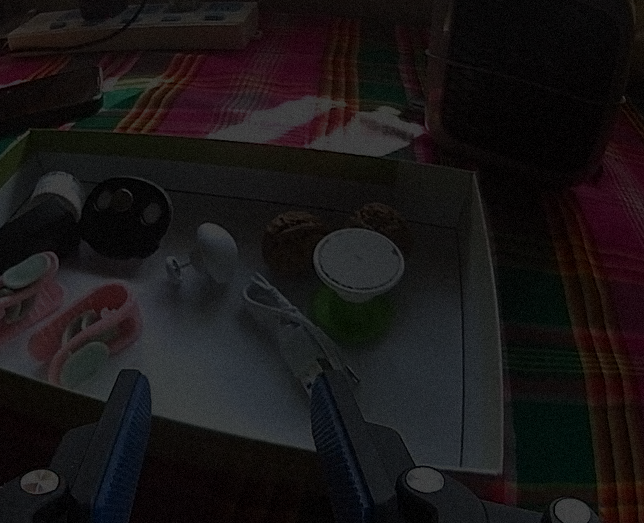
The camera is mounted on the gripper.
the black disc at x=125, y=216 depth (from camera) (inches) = 9
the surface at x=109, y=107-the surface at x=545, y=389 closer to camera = surface at x=545, y=389
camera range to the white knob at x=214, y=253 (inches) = 8
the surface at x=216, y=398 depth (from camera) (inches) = 7
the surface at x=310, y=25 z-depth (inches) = 19
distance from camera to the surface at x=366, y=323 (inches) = 8
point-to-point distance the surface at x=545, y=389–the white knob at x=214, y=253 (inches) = 6
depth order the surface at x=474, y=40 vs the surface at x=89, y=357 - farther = surface at x=474, y=40
